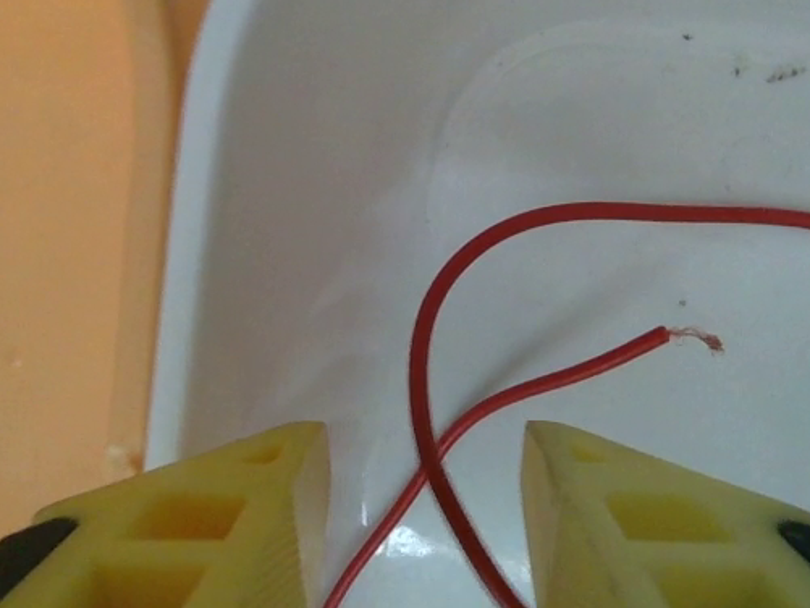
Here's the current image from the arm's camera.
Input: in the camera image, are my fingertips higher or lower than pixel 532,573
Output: higher
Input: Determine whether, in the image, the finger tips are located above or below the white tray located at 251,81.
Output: below
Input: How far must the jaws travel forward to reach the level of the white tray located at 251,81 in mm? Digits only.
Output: 11
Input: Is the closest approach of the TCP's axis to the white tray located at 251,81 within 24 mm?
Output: nope
